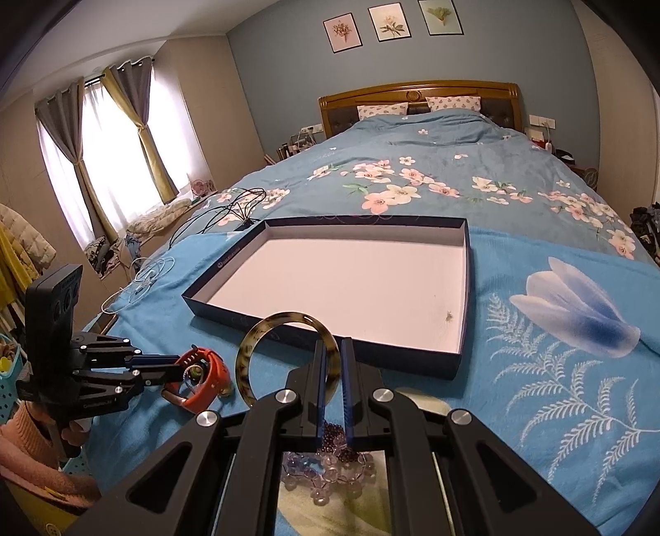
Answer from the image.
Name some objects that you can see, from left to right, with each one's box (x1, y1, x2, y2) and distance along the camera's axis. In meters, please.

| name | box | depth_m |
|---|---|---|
| white cable | [101, 256, 175, 314] | 0.427 |
| shallow rectangular box | [183, 216, 470, 379] | 0.241 |
| wooden headboard | [319, 80, 522, 138] | 1.238 |
| floral pillow | [357, 102, 408, 120] | 1.758 |
| floral pillow | [426, 96, 481, 112] | 1.290 |

